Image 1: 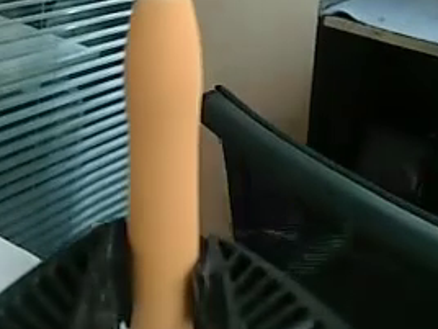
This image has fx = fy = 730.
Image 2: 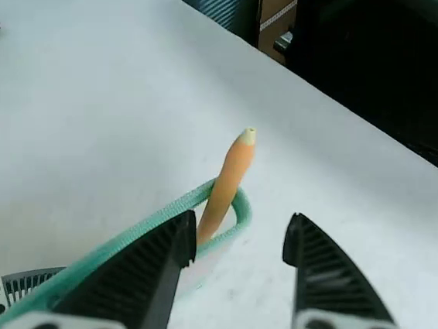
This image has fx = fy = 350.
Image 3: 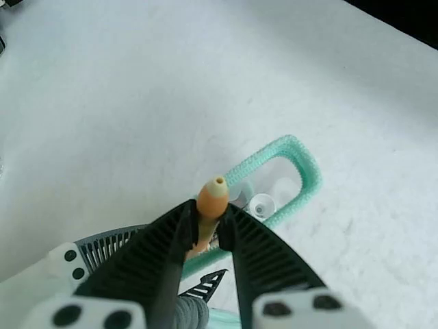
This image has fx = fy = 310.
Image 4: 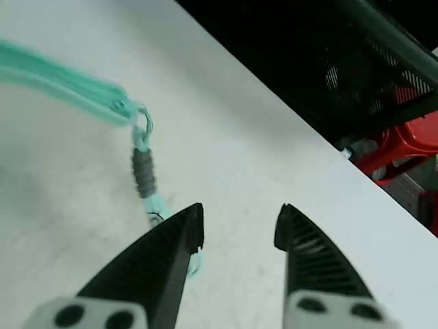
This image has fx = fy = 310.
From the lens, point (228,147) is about 0.417 m away.
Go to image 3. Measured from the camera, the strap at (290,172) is 0.342 m away.
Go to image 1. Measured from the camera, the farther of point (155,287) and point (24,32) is point (24,32).
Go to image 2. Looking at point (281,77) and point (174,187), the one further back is point (281,77).
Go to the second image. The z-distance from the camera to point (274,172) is 0.416 m.
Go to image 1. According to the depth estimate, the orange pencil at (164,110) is 0.123 m from the camera.
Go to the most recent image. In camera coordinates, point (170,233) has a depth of 0.114 m.
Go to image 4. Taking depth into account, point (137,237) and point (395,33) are 0.360 m apart.
